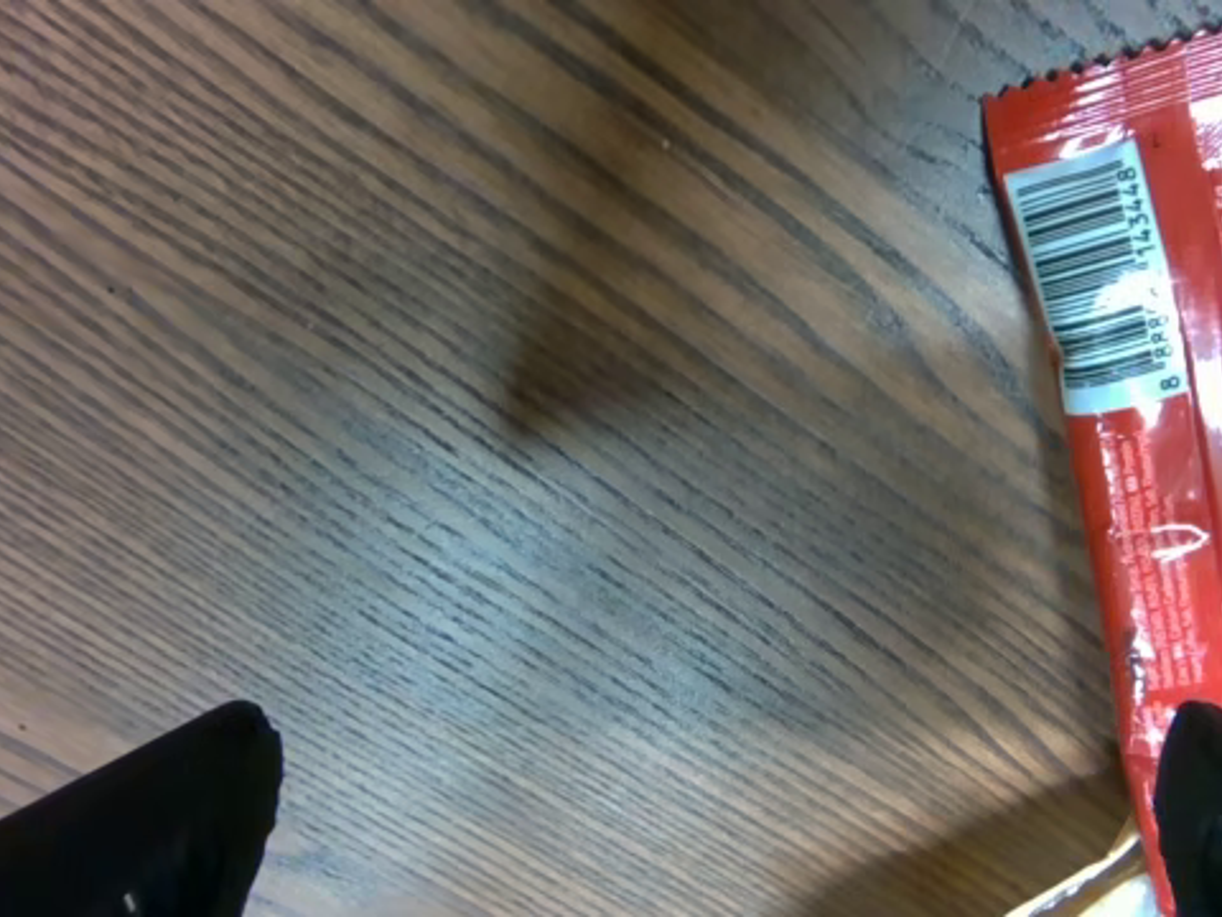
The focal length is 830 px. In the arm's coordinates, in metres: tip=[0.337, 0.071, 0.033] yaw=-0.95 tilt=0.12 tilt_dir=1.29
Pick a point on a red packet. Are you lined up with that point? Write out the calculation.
Red packet: pixel (1187, 510)
Spot straight below the gripper: (720, 578)
Offset right in the picture ≈ 0.065 m
Offset up in the picture ≈ 0.019 m
Picture right, in the arm's axes = (cos(yaw), sin(yaw)) = (cos(-0.95), sin(-0.95)) = (0.582, -0.813)
Picture up, in the arm's axes = (-sin(yaw), cos(yaw)) = (0.813, 0.582)
Move = offset right × picture right + offset up × picture up = 0.065 × (0.582, -0.813) + 0.019 × (0.813, 0.582) = (0.053, -0.042) m
Target = tip + move = (0.337, 0.071) + (0.053, -0.042) = (0.390, 0.029) m
Length of the move = √(0.053² + (-0.042)²) = 0.068 m
Lined up (within 0.02 m)? 0.068 ≥ 0.02, so no
